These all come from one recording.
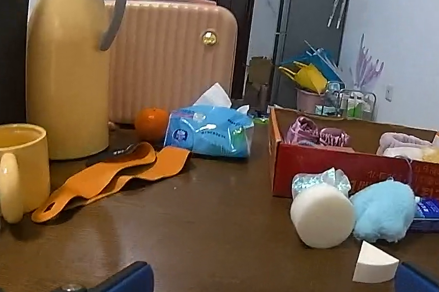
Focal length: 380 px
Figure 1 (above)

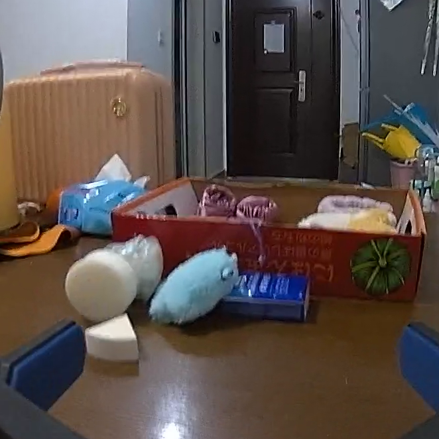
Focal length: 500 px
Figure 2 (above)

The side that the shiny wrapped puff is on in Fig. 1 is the right.
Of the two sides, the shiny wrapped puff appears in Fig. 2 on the left.
